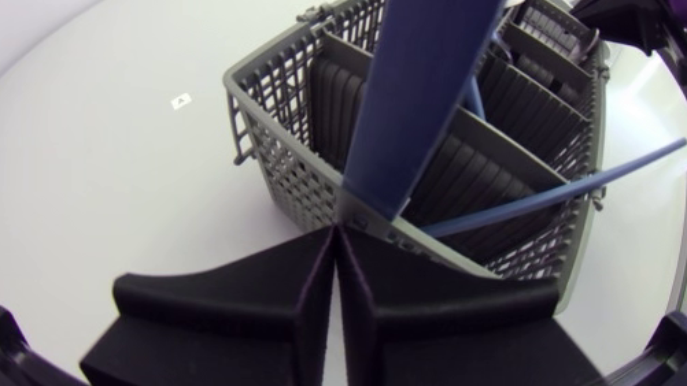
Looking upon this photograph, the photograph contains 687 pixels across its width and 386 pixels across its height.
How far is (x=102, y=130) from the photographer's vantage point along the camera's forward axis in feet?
0.751

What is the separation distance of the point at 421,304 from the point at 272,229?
17.4cm

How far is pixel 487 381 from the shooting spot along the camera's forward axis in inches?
1.30

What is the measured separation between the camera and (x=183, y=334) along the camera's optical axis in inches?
1.57

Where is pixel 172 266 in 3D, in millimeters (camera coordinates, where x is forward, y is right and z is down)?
(187, -116, 54)

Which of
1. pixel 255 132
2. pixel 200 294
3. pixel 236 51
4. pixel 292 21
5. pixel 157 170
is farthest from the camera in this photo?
pixel 292 21

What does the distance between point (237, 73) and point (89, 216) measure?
191 millimetres

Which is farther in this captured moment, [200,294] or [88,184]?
[88,184]

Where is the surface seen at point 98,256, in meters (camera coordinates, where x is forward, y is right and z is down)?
(0.181, -0.187, 0.057)

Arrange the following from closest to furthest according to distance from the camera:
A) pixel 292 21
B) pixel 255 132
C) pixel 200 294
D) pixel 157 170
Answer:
pixel 200 294
pixel 255 132
pixel 157 170
pixel 292 21

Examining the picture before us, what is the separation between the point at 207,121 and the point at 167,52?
0.126 meters

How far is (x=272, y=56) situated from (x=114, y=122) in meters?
0.209

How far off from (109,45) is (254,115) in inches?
13.56

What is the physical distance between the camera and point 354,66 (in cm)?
15.3

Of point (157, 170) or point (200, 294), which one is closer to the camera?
point (200, 294)

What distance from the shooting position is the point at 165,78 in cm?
26.0

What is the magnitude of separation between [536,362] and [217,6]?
1.409 ft

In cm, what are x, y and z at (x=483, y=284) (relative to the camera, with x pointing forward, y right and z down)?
(4.9, 2.4, 1.7)

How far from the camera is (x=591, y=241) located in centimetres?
21.0

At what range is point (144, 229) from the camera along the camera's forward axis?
19.6 centimetres

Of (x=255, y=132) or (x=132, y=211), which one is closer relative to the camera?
(x=255, y=132)

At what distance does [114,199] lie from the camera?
0.665ft

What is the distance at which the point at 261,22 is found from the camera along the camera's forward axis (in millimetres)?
303
